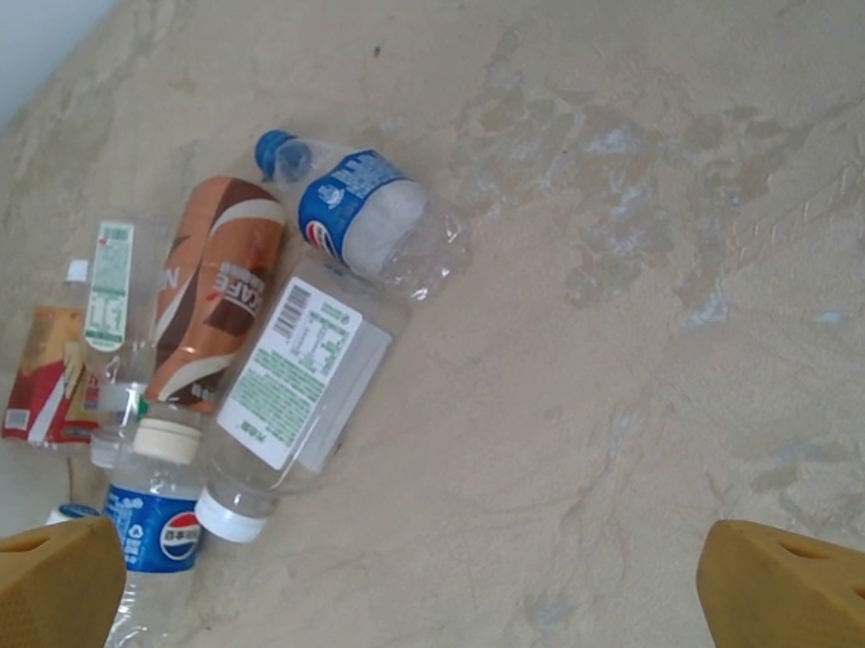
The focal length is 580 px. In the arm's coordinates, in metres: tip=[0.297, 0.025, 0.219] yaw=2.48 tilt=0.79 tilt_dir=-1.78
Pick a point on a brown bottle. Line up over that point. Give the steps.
Brown bottle: pixel (227, 242)
Spot straight below the gripper: (589, 499)
Gap right in the picture ≈ -0.177 m
Gap up in the picture ≈ 0.137 m
Picture right, in the arm's axes = (cos(yaw), sin(yaw)) = (cos(2.48), sin(2.48)) = (-0.789, 0.614)
Picture up, in the arm's axes = (-sin(yaw), cos(yaw)) = (-0.614, -0.789)
Move = gap right × picture right + gap up × picture up = -0.177 × (-0.789, 0.614) + 0.137 × (-0.614, -0.789) = (0.056, -0.217) m
Goal = tip + move = (0.297, 0.025) + (0.056, -0.217) = (0.353, -0.192) m
Length of the move = √(0.056² + (-0.217)²) = 0.224 m
Lined up before moving (within 0.02 m)? 0.224 ≥ 0.02, so no
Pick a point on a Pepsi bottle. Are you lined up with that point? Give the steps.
Pepsi bottle: pixel (155, 488)
Spot straight below the gripper: (589, 499)
Gap right in the picture ≈ -0.225 m
Gap up in the picture ≈ 0.004 m
Picture right, in the arm's axes = (cos(yaw), sin(yaw)) = (cos(2.48), sin(2.48)) = (-0.789, 0.614)
Picture up, in the arm's axes = (-sin(yaw), cos(yaw)) = (-0.614, -0.789)
Move = gap right × picture right + gap up × picture up = -0.225 × (-0.789, 0.614) + 0.004 × (-0.614, -0.789) = (0.175, -0.141) m
Goal = tip + move = (0.297, 0.025) + (0.175, -0.141) = (0.472, -0.116) m
Length of the move = √(0.175² + (-0.141)²) = 0.225 m
Lined up (within 0.02 m)? 0.225 ≥ 0.02, so no
